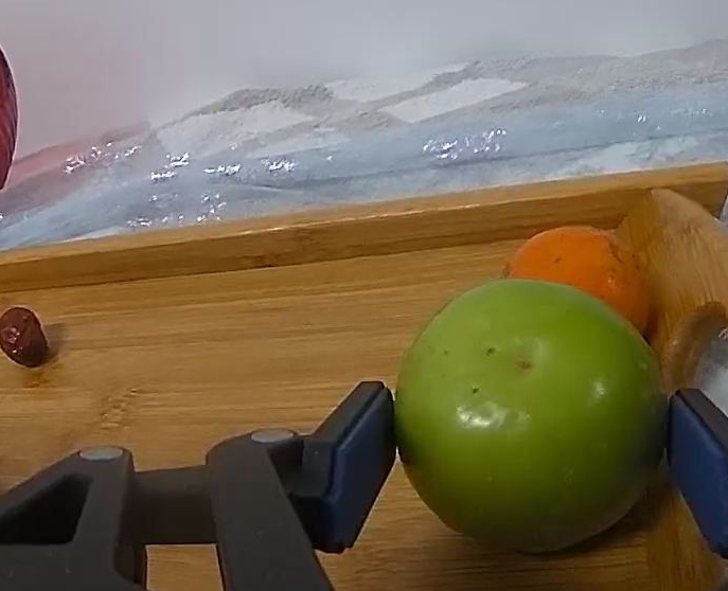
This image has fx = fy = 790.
<question>Quick one: depth of the spot at <392, 276>?</question>
<answer>277 mm</answer>
<question>is the spot at <495, 330> closer than 60 mm to the camera</question>
<answer>No</answer>
<question>Need the farther of the spot at <606, 337> and the spot at <196, 529> from the camera.</question>
<answer>The spot at <606, 337></answer>
<question>what is distance of the spot at <281, 539> to the camera</question>
<answer>79 mm</answer>
<question>Estimate the distance between the camera and the spot at <343, 515>.</question>
<answer>107 mm</answer>
<question>I want to know how far the spot at <615, 9> is from the camera.</question>
<answer>522 mm</answer>
